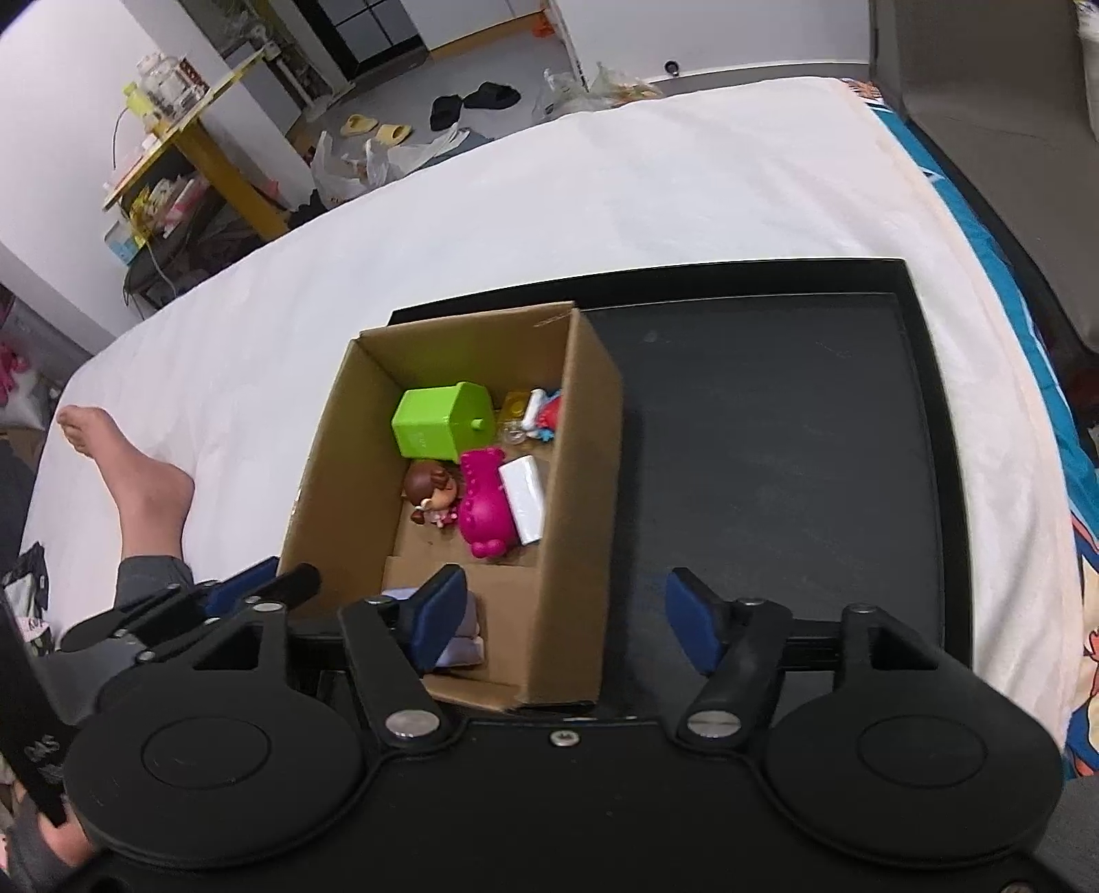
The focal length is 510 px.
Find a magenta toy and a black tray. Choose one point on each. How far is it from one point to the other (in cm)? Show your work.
Magenta toy: at (486, 522), depth ≈ 29.1 cm
Black tray: at (791, 463), depth ≈ 28.7 cm
Offset in the image plane ≈ 18.4 cm
Depth offset = 29.1 − 28.7 = 0.4 cm
Straight-line distance = √(offset in the image plane² + depth offset²) = √(18.4² + 0.4²) = 18.4 cm
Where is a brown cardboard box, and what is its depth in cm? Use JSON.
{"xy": [543, 596], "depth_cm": 20.2}
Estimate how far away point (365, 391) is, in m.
0.32
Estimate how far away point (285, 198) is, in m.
1.48
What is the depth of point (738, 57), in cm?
109.5
